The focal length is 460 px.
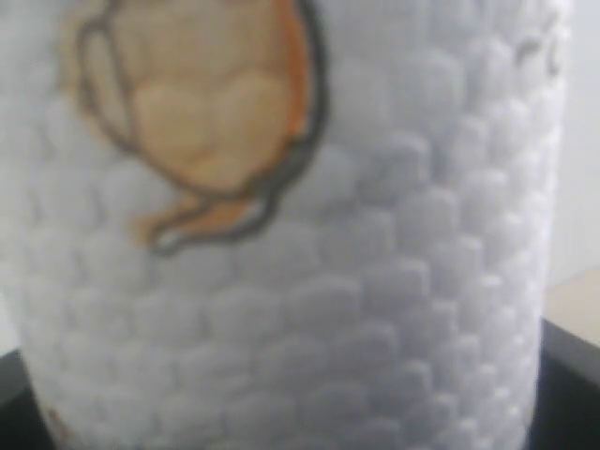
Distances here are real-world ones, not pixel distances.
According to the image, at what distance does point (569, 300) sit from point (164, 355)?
0.626m

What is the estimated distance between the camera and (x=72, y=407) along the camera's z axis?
0.200ft

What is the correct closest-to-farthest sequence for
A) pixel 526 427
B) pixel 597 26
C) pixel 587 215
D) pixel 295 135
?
1. pixel 295 135
2. pixel 526 427
3. pixel 597 26
4. pixel 587 215

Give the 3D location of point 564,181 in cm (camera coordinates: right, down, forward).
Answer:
(32.1, -2.7, 56.1)

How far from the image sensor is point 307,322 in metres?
0.052

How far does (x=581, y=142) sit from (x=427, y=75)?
2.002ft

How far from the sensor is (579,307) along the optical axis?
549 millimetres

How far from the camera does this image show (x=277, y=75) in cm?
4.5

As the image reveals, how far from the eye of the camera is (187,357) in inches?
2.13

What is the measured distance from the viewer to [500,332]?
61 millimetres

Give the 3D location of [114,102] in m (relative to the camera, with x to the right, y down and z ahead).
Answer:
(-0.018, -0.010, 0.047)

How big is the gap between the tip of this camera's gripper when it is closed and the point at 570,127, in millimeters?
547

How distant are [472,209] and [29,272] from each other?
5.3 centimetres

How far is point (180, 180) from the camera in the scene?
4.9 cm

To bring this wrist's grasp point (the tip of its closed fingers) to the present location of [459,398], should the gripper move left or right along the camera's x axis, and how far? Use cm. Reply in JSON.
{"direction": "right", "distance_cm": 1.9}

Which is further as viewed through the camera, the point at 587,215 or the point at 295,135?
the point at 587,215

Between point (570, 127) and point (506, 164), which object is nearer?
point (506, 164)

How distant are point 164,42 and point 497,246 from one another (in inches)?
1.75

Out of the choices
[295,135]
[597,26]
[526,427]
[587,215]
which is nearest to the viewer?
[295,135]

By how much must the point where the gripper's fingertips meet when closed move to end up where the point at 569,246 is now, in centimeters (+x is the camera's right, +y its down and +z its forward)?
(34.2, 2.1, 47.0)

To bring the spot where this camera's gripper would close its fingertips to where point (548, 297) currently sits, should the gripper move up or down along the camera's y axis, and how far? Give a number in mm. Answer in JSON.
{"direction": "down", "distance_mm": 85}

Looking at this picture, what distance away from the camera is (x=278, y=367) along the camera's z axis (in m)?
0.054

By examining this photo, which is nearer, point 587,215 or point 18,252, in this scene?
point 18,252

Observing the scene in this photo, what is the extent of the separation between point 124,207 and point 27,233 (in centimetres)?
1.3

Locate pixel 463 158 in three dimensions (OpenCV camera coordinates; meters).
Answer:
(0.018, -0.005, 0.051)

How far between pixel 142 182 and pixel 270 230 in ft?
0.047

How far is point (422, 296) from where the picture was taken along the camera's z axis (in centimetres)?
5.5
